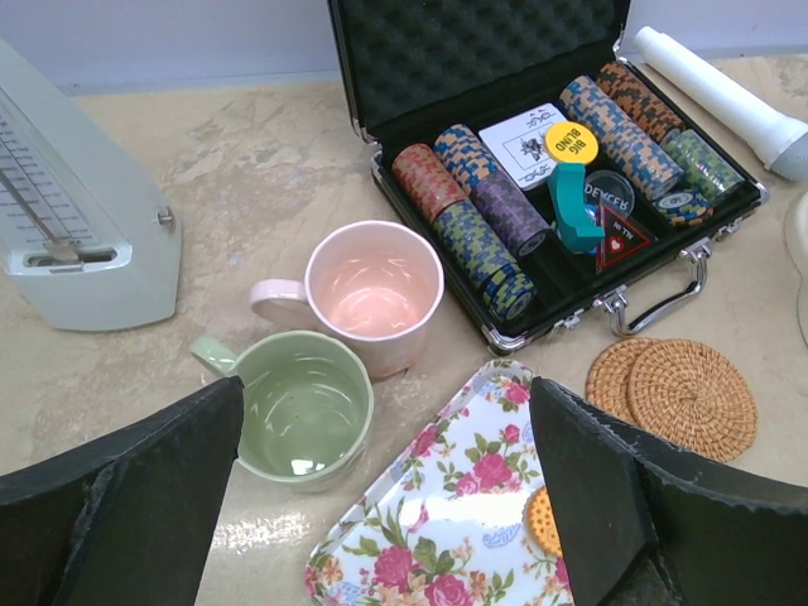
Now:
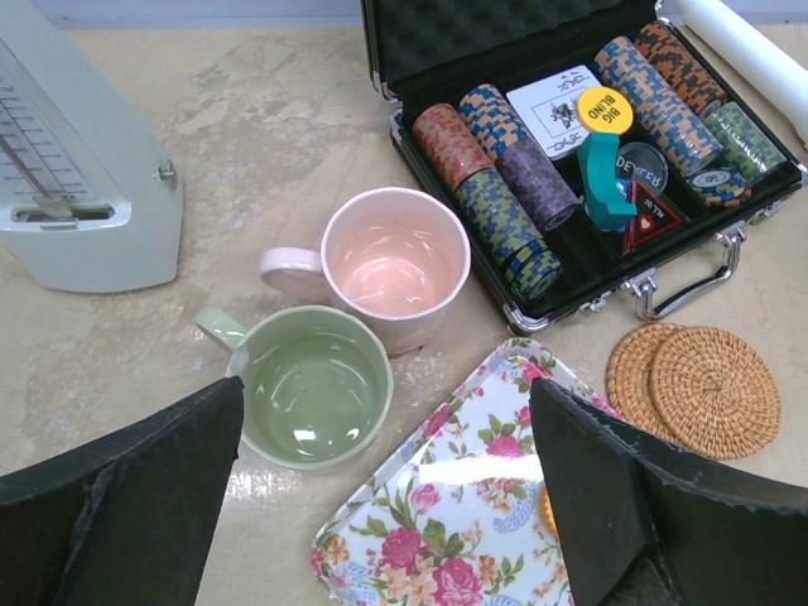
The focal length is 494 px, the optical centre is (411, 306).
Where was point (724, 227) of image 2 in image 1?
[689, 245]
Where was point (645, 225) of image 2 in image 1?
[616, 246]
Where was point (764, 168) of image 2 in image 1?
[723, 188]
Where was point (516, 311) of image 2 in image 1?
[494, 331]
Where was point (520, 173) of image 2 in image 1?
[493, 203]
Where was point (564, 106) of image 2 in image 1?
[533, 141]
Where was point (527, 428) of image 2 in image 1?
[512, 445]
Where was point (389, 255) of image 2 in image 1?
[372, 285]
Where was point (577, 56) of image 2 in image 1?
[543, 95]
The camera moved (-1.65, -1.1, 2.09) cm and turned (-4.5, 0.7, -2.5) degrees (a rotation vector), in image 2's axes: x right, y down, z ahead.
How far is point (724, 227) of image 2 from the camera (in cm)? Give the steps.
Same point in image 1: (689, 245)
Lens distortion: small
Without the rotation = (689, 245) rotated by (4.5, -0.7, 2.5) degrees = (688, 218)
Shift in x = 688 - 724 = -36 px
Pixels from centre = 688 - 411 = 277 px
Depth = (focal length * move right - pixels from centre * move ahead) / shift = (494 * (-1.65) - 277 * 2.09) / (-36) = (-815.1 - 578.93) / (-36) = -1394.03 / (-36) = 38.7 cm
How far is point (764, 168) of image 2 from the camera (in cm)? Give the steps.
Same point in image 1: (723, 188)
Lens distortion: small
Without the rotation = (723, 188) rotated by (4.5, -0.7, 2.5) degrees = (727, 161)
Shift in x = 727 - 764 = -37 px
Pixels from centre = 727 - 411 = 316 px
Depth = (focal length * move right - pixels from centre * move ahead) / shift = (494 * (-1.65) - 316 * 2.09) / (-37) = (-815.1 - 660.44) / (-37) = -1475.54 / (-37) = 39.9 cm
